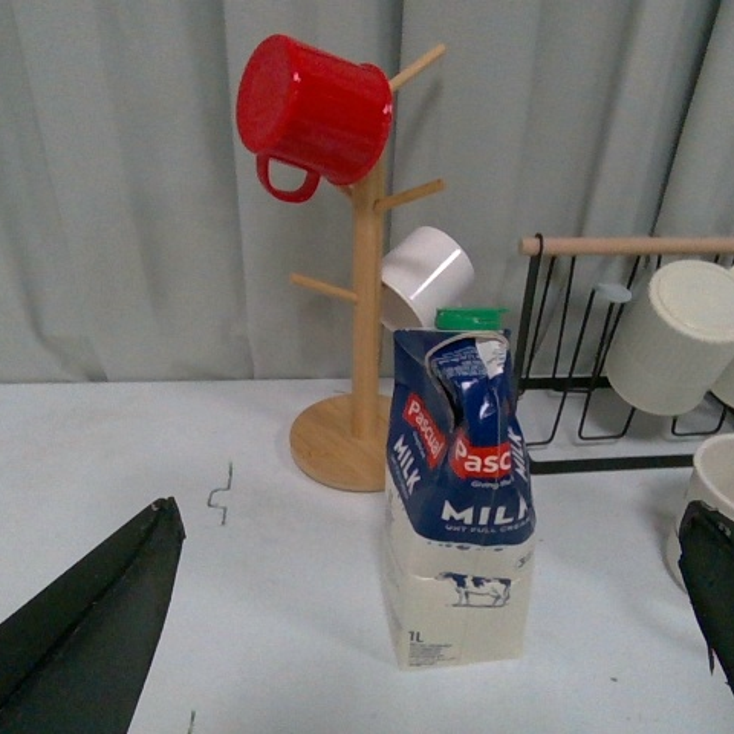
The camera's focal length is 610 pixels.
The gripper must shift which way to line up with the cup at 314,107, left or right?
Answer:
left
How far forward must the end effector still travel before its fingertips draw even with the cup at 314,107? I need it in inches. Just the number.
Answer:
11.2
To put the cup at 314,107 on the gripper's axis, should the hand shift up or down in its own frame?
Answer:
up
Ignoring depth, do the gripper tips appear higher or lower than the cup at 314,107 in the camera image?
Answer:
lower
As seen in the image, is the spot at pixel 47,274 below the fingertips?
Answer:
no
